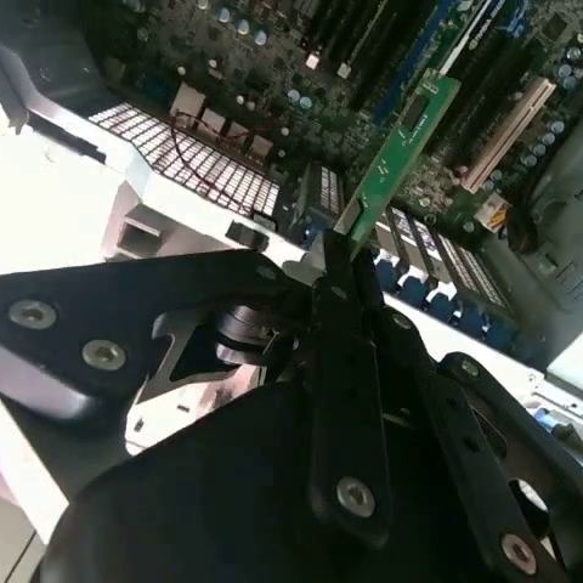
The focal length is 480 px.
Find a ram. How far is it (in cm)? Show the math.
Location: (397, 148)
Edges: (350, 235), (444, 78)
Apparent size = √((444 - 350)² + (235 - 78)²) = 183 px
Actual size ≈ 5.7 cm
Depth = focal length · actual size / apparent size = 480 · 5.7 / 183 = 15.0 cm
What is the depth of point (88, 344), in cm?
7.4
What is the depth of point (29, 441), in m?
0.067
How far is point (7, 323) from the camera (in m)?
0.071
